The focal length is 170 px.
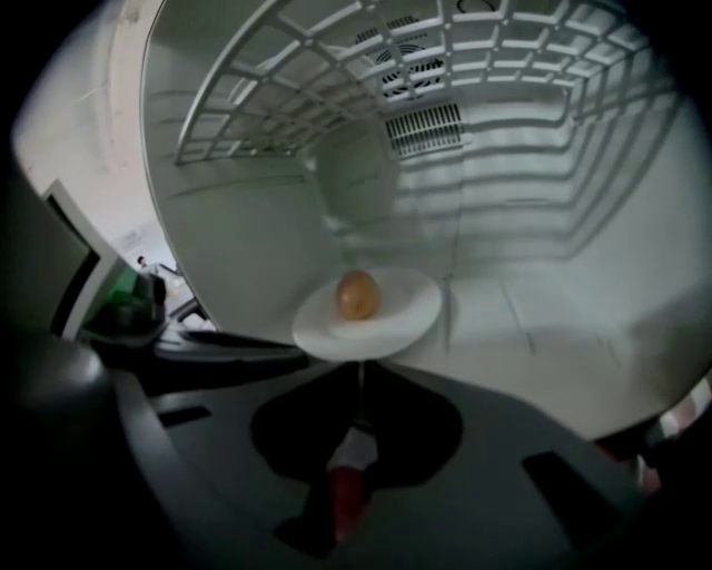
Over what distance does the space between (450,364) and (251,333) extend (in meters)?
0.18

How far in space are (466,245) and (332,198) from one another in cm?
20.3

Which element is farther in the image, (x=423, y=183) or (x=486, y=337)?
(x=423, y=183)

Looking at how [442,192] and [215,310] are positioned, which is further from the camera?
[442,192]

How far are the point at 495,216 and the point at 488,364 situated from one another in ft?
0.56

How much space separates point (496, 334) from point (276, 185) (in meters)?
0.27

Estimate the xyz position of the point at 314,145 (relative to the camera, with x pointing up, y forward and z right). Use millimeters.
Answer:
(194, 197, -65)

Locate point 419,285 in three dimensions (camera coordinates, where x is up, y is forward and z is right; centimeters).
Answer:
(-0.5, 16.8, 6.3)

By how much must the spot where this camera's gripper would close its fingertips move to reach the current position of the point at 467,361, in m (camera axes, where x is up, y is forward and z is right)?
(-0.001, -0.012, 0.080)

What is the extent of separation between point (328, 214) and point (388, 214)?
0.318ft

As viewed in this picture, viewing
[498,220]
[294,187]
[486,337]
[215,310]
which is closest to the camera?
[486,337]

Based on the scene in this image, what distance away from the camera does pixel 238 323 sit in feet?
0.47

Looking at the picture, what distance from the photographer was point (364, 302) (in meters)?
0.15

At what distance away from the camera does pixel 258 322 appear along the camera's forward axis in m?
0.16

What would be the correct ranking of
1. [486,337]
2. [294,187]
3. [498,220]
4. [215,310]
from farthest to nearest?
[294,187]
[498,220]
[215,310]
[486,337]

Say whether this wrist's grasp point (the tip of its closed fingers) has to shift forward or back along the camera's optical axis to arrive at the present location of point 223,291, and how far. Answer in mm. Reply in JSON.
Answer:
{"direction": "forward", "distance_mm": 27}

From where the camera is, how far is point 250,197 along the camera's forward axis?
15.3 centimetres

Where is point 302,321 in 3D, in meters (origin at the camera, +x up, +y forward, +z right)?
(-0.041, 0.163, -0.059)

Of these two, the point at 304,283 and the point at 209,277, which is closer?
the point at 209,277

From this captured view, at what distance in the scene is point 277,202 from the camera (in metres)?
0.18

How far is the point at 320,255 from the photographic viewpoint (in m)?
0.25

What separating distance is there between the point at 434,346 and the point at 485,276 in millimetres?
119

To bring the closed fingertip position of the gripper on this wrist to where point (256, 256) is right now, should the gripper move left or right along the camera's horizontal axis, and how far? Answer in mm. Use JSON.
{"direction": "left", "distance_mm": 105}

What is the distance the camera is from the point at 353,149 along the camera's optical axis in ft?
0.63

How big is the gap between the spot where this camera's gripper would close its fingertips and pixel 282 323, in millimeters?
112

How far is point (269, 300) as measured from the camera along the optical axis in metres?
0.18

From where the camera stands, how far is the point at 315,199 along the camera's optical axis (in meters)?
0.24
